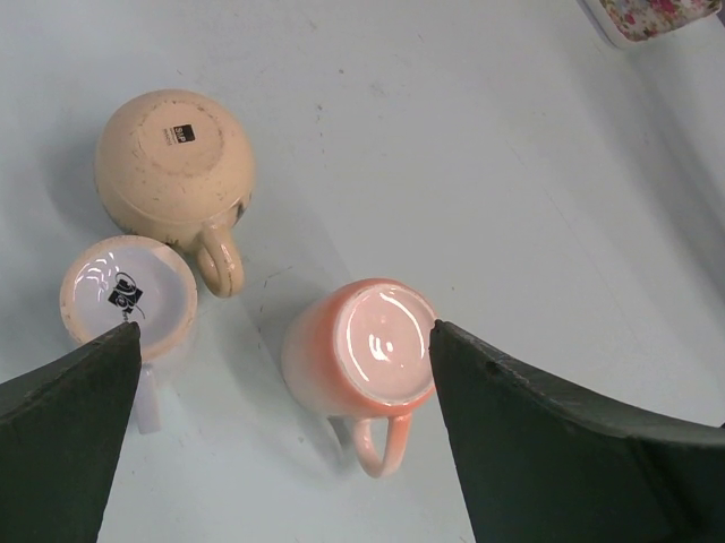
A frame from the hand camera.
(1) The small white mug seen at (129, 279) closer than 20 centimeters to the fingertips?
Solution: Yep.
(2) am i left of the beige mug seen at (172, 157)
Solution: Nope.
(3) How far should you strafe to line up with the orange mug seen at (356, 362)? Use centimeters. Roughly is fine. Tell me briefly.
Solution: Probably 4 centimeters to the right.
